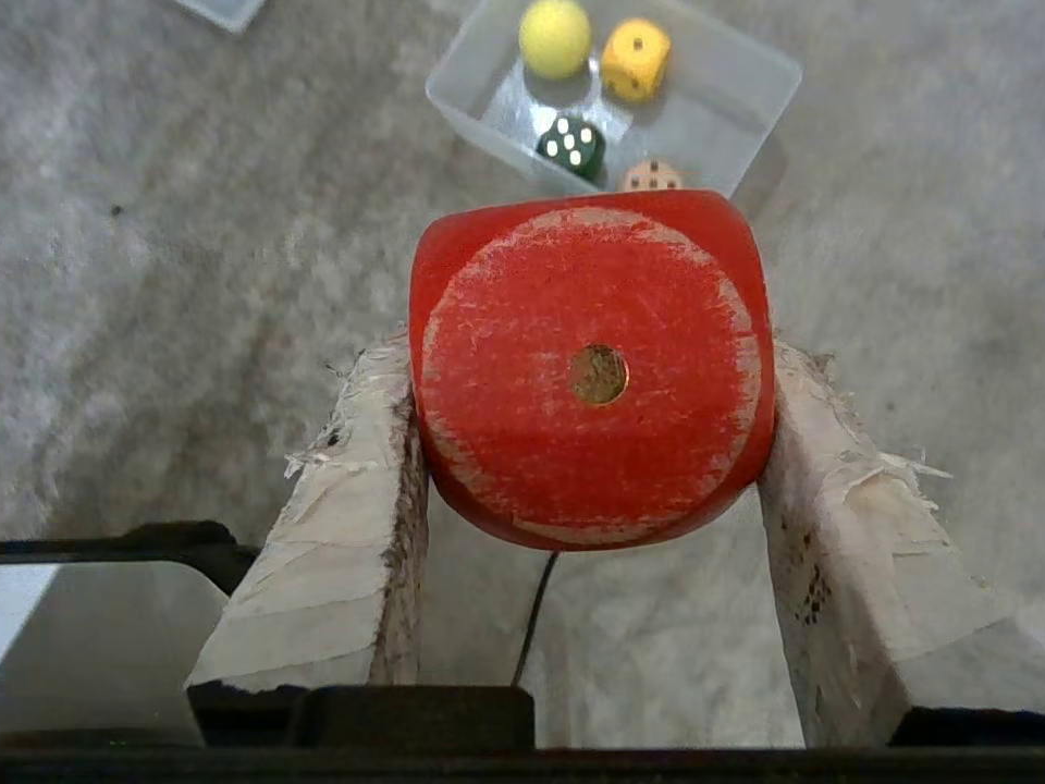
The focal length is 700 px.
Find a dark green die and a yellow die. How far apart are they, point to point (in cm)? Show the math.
Dark green die: at (572, 145), depth: about 59.3 cm
Yellow die: at (635, 59), depth: about 59.6 cm
Gap across the image: about 9.3 cm
Depth gap = 59.6 - 59.3 = 0.3 cm
Distance = sqrt(gap across the image^2 + depth gap^2) = sqrt(9.3^2 + 0.3^2) = 9.3 cm
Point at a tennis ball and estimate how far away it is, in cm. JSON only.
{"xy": [555, 36], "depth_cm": 60.2}
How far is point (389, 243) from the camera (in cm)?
65.2
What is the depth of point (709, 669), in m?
0.594
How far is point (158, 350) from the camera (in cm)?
65.8
